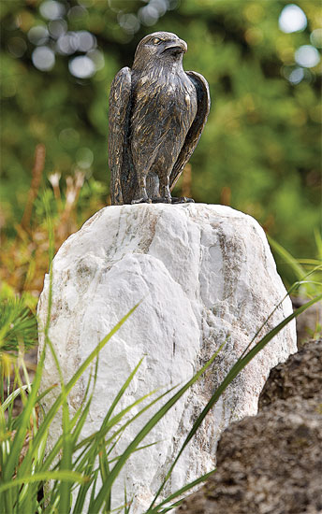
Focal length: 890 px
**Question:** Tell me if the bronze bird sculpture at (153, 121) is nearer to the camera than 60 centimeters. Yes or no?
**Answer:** No

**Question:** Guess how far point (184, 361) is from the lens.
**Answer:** 118.2 centimeters

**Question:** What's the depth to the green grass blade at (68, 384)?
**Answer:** 94.9 centimeters

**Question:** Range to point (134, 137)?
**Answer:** 136.0 centimeters

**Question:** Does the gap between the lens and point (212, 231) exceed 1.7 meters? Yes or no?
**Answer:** No

